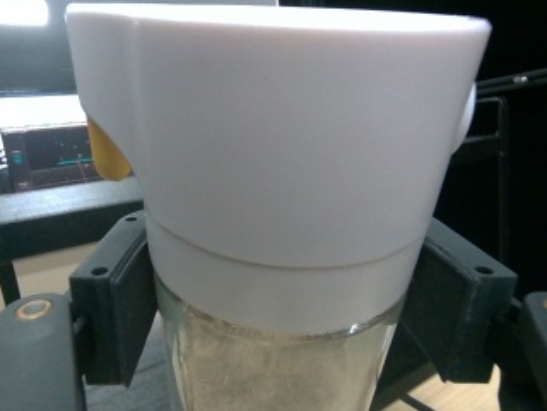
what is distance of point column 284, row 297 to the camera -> around 2.5 in
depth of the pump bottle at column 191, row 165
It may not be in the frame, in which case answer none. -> none
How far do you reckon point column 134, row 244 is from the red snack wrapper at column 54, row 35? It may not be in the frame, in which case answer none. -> none
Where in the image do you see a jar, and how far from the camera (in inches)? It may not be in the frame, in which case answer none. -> column 282, row 257, 2.3 in
